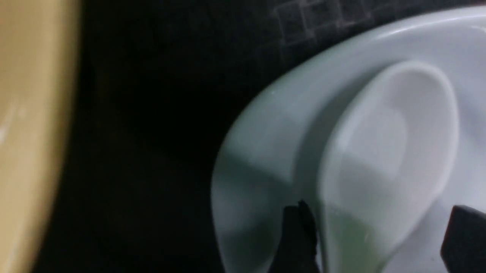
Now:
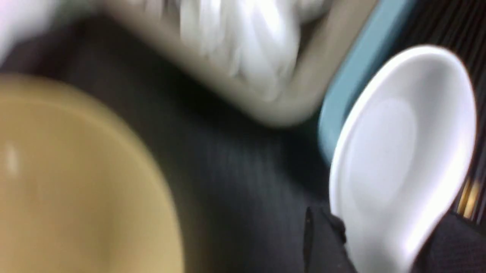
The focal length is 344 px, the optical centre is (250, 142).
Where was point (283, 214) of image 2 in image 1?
out of view
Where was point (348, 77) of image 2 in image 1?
out of view
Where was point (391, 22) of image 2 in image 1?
out of view
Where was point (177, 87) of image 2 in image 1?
out of view
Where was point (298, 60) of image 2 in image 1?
out of view
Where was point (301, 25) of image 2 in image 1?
out of view
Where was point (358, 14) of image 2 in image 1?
out of view
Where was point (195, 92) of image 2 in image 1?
out of view
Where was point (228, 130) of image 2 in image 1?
out of view
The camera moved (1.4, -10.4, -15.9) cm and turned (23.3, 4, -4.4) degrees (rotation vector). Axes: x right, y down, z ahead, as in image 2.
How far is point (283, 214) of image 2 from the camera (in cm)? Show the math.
Match in image 1: out of view, so can't triangulate
Depth: about 29.9 cm
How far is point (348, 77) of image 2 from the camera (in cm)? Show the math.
Match in image 1: out of view, so can't triangulate
Depth: about 23.4 cm
